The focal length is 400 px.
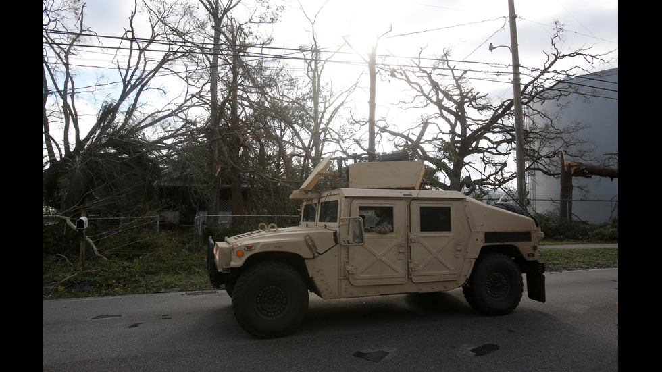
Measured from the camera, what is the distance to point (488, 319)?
238 inches

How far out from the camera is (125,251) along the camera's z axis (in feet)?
35.6

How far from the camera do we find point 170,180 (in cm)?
1367

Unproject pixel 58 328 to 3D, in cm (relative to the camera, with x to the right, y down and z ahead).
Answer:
(-383, 200, 567)

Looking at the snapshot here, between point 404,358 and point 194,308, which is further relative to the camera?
point 194,308

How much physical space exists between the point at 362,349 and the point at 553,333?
268 cm

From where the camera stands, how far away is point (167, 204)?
12609mm

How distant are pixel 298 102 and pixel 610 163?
18.9m

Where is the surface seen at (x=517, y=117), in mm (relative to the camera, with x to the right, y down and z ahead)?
(5877, -2176, 12727)

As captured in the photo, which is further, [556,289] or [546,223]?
[546,223]

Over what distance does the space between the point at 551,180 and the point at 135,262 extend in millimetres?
29158

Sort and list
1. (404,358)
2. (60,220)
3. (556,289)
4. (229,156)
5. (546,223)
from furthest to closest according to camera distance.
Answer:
1. (546,223)
2. (229,156)
3. (60,220)
4. (556,289)
5. (404,358)

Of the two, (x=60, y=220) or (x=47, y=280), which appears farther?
(x=60, y=220)

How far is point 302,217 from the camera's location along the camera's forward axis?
7102mm

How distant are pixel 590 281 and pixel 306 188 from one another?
7196 mm

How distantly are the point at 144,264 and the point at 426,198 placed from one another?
743 centimetres

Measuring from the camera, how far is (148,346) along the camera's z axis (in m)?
4.85

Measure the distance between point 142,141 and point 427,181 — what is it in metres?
10.5

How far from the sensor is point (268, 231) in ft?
19.6

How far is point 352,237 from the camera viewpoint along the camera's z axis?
5398mm

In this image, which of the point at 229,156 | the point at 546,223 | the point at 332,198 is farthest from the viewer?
the point at 546,223

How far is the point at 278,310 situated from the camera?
5.15 meters

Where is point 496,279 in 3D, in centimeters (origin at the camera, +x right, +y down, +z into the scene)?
(257, 146, 626)
